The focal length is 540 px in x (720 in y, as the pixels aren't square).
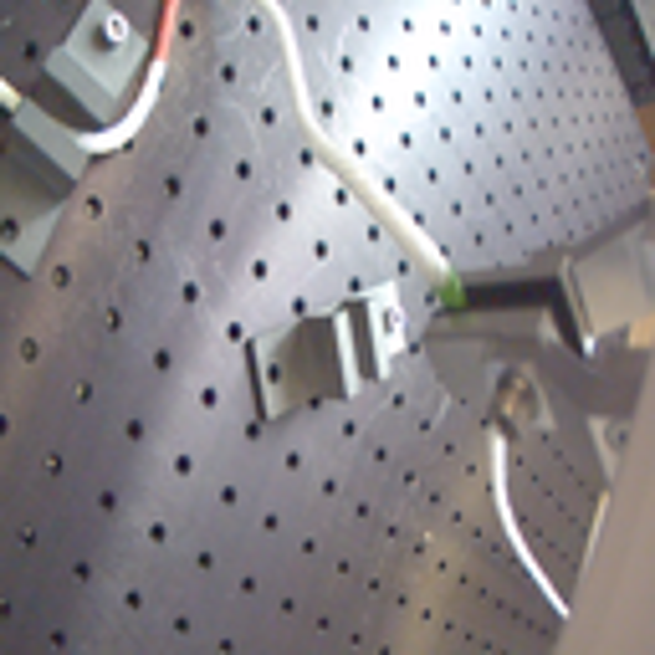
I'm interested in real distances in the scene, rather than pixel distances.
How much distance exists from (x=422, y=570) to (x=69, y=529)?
20.2 cm

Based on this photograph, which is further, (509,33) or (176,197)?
(509,33)

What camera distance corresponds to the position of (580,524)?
1.400 ft

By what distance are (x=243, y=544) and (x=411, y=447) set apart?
0.108 metres

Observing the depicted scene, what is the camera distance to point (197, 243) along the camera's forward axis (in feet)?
0.735

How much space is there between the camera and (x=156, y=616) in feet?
0.698

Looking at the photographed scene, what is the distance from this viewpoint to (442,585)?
0.318 metres

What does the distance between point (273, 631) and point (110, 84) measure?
199 millimetres

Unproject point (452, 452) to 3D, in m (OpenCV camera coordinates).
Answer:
(0.074, 0.056, 0.321)

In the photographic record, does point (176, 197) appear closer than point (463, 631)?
Yes

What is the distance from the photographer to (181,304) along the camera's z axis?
0.220m

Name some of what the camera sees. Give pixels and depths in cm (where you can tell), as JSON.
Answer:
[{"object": "fixture", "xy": [330, 360], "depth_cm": 23.7}, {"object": "cable", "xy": [324, 150]}]

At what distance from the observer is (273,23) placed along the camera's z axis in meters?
0.221

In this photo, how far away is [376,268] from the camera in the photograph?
283mm

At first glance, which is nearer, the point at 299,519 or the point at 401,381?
the point at 299,519

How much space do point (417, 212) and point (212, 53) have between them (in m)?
0.134

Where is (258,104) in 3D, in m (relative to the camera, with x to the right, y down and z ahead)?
(-0.034, -0.079, 0.240)

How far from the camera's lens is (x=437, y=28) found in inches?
12.34
